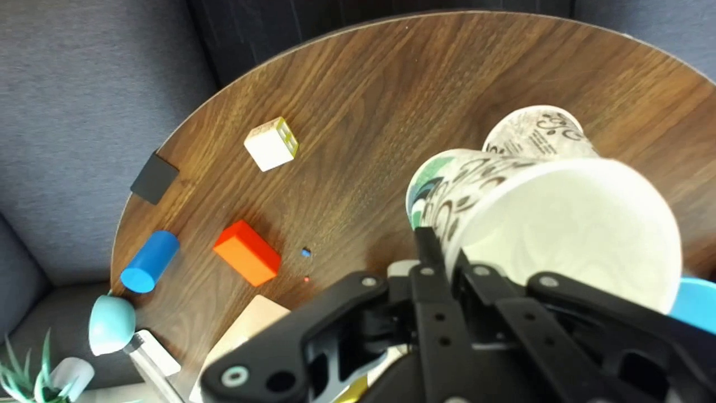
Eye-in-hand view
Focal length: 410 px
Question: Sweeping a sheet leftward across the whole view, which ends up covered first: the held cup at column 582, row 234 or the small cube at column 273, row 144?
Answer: the held cup

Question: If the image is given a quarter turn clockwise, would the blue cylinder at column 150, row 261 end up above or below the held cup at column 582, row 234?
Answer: above

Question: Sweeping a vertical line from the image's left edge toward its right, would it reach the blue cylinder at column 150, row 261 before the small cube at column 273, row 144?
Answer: yes

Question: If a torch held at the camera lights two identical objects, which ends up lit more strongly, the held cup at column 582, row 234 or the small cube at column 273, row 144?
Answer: the held cup

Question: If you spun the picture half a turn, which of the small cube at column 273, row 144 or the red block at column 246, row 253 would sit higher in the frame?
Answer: the red block

